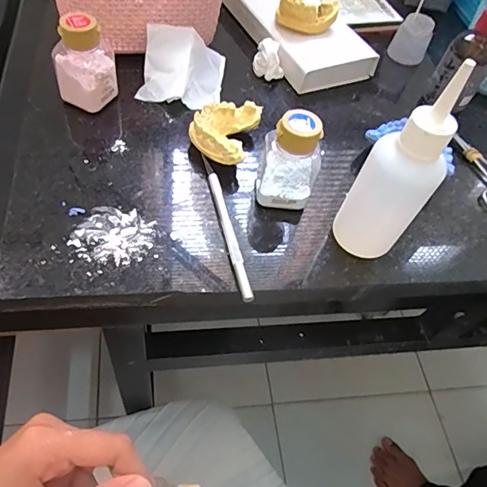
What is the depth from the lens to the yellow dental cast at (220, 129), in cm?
37.7
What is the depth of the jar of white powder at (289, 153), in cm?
33.3
